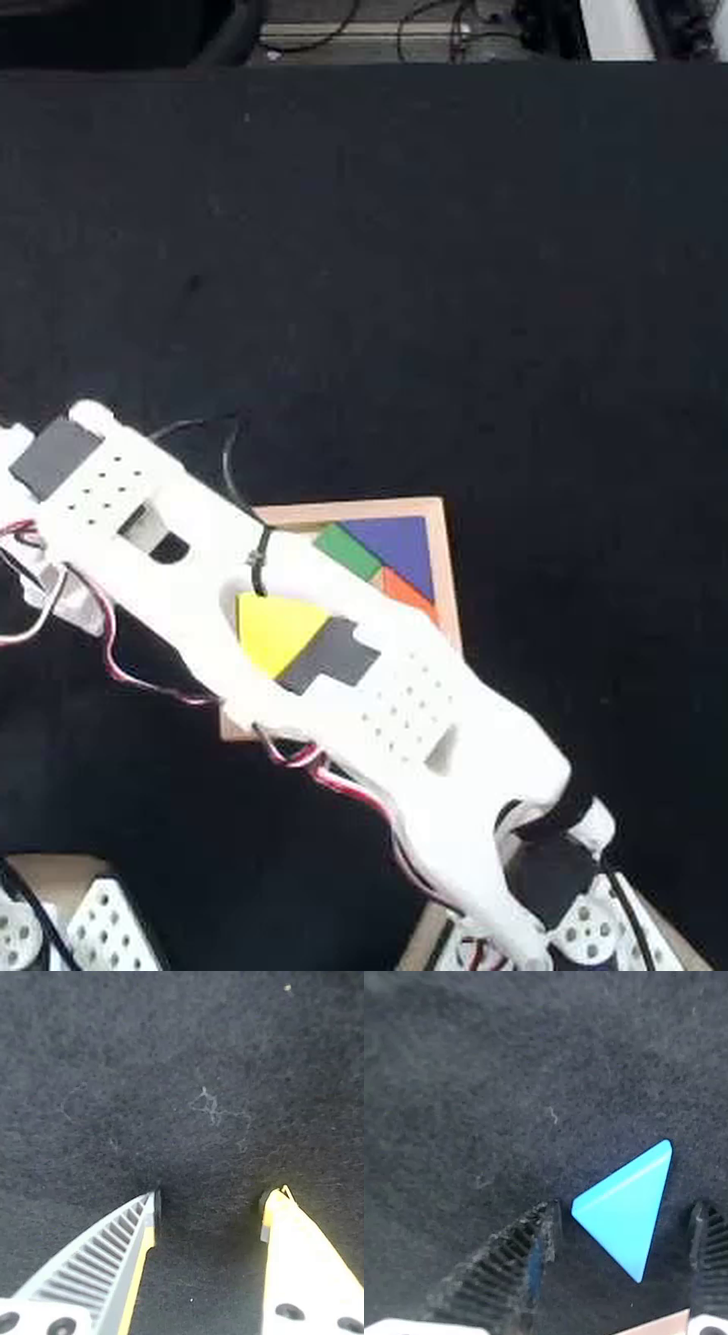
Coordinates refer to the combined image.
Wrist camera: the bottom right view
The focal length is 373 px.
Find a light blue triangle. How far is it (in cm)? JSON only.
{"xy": [625, 1206], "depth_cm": 12.1}
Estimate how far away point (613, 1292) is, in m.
0.146
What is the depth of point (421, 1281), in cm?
14.4
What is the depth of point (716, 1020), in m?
0.101
